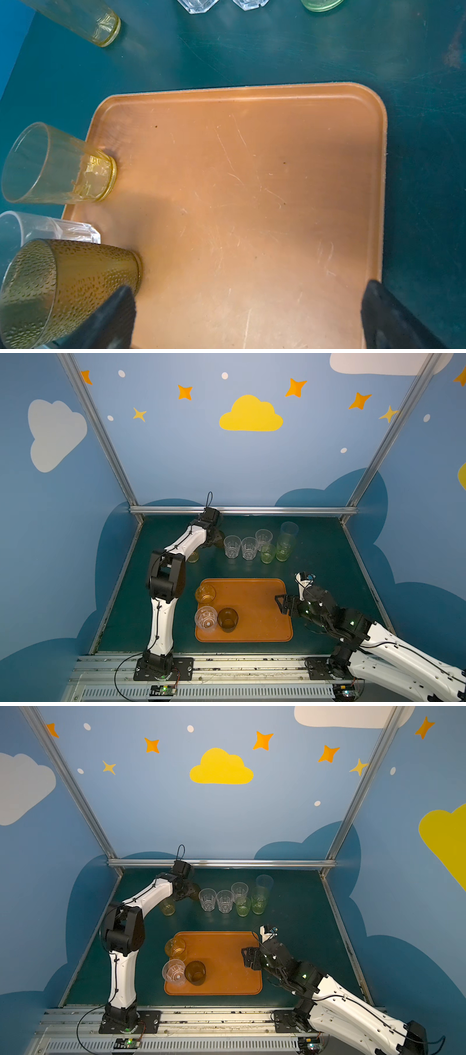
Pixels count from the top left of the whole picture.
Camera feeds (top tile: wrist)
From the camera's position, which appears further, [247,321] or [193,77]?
[193,77]

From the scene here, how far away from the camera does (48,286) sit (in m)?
0.25

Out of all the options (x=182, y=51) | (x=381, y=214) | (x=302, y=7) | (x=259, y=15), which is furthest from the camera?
(x=182, y=51)

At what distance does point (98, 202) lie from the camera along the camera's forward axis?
36.0 centimetres

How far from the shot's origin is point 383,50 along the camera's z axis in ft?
0.77

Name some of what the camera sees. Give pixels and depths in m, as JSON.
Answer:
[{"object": "orange-brown tray", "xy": [250, 182], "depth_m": 0.265}]

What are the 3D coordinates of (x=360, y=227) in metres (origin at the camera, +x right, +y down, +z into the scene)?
(0.103, 0.039, 0.214)

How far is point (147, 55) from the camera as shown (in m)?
0.39

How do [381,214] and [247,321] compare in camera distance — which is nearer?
[381,214]

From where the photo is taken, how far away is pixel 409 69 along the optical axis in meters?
0.22

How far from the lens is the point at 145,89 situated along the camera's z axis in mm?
372

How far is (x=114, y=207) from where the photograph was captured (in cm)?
34.5

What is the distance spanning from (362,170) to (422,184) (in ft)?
0.14

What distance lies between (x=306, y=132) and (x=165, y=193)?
0.17m

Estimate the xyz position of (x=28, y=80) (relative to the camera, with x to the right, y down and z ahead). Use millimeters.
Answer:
(-419, -183, 543)

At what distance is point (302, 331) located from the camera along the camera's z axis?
0.22 meters

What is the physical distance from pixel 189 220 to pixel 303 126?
0.486ft

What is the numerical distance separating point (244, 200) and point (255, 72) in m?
0.14
